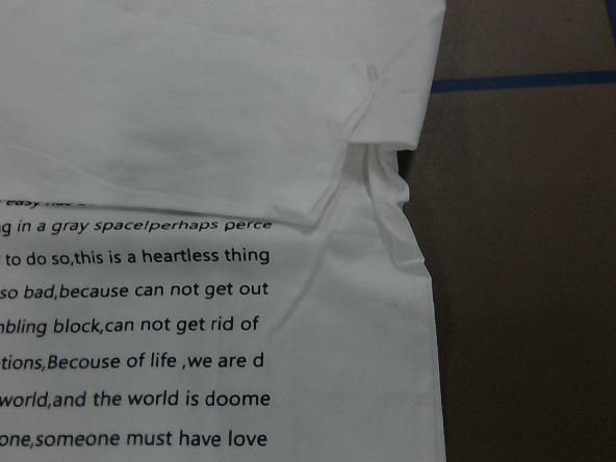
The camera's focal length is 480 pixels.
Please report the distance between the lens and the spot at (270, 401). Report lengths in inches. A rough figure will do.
11 inches
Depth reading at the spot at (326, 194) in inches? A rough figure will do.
13 inches
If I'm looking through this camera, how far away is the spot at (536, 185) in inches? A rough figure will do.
12 inches
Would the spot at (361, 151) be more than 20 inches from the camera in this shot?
nope
